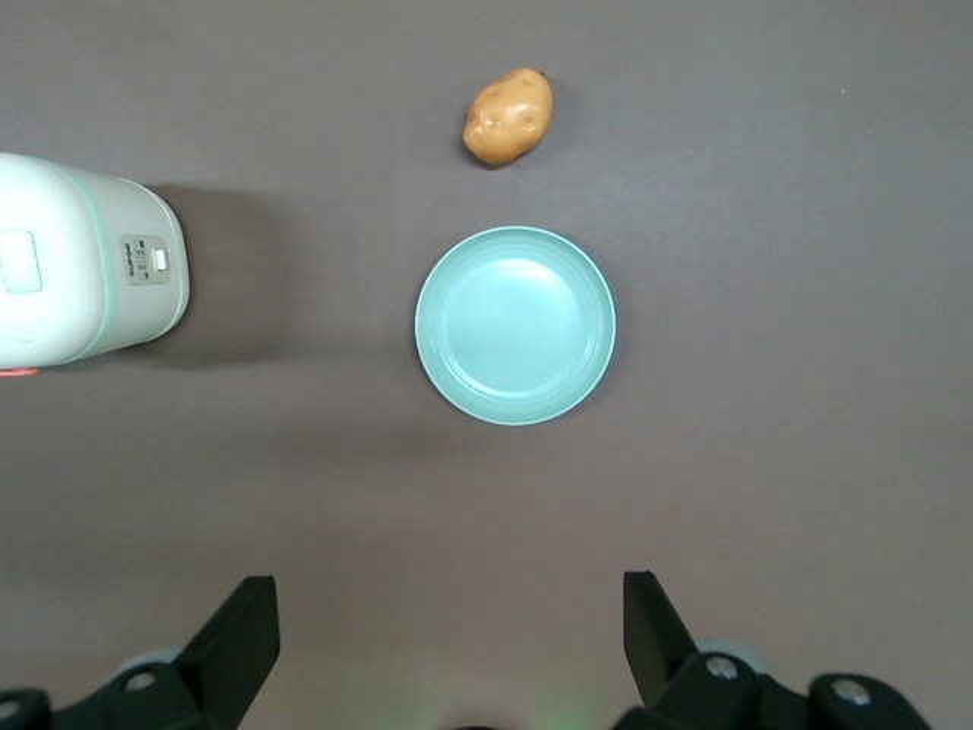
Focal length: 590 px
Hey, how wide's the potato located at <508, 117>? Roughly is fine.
90 mm
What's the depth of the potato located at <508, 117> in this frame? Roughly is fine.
514 mm
